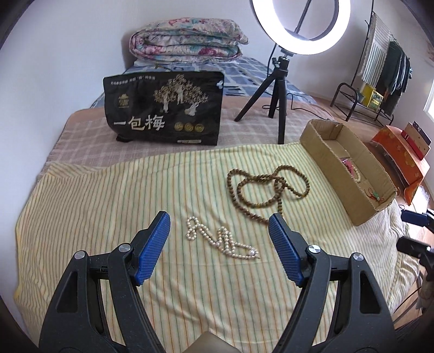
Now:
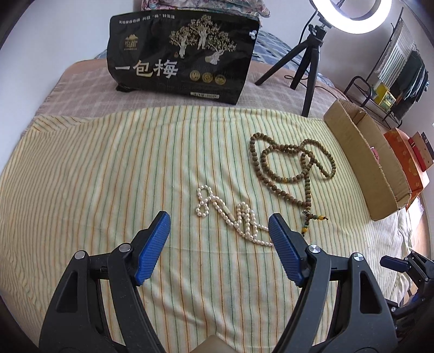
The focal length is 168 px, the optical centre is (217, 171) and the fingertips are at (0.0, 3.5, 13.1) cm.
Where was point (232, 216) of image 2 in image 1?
[214, 238]
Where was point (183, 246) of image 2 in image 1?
[178, 261]
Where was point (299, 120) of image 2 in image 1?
[274, 149]
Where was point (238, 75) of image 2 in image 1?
[214, 121]
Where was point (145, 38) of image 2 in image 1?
[134, 97]
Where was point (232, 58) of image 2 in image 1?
[206, 108]
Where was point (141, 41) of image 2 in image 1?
[131, 99]
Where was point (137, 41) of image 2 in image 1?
[128, 100]
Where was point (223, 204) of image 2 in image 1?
[207, 229]
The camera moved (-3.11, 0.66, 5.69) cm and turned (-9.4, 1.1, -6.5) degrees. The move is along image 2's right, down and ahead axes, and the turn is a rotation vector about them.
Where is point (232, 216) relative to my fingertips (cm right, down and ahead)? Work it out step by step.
Match in image 1: (214, 238)
Lens distortion: small
Corrected for the turn = (214, 238) rotated by (9.4, -1.1, 6.5) degrees = (205, 207)
Shift in x = 205 − 232 = -27 px
Pixels from centre = 205 − 217 = -12 px
Depth = (focal length × move right − pixels from centre × move ahead) ÷ shift = (168 × (-3.11) − (-12) × 5.69) ÷ (-27) = (-522.48 − (-68.28)) ÷ (-27) = -454.2 ÷ (-27) = 16.8 cm
Right of the camera ≈ 1.5 cm
Down from the camera ≈ 4.7 cm
From the fingertips = (right, down, depth) − fingertips = (1.5, 4.7, 16.8) − (0.0, 3.5, 13.1) = (1.5, 1.2, 3.7) cm
Between the fingers? no
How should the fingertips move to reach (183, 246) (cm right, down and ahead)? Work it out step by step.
Match in image 1: (178, 261)
Lens distortion: too large to triangulate
Depth by eye ≈ 14.1 cm
Right of the camera ≈ -3.1 cm
Down from the camera ≈ 6.9 cm
From the fingertips = (right, down, depth) − fingertips = (-3.1, 6.9, 14.1) − (0.0, 3.5, 13.1) = (-3.1, 3.4, 1.0) cm
Between the fingers? no
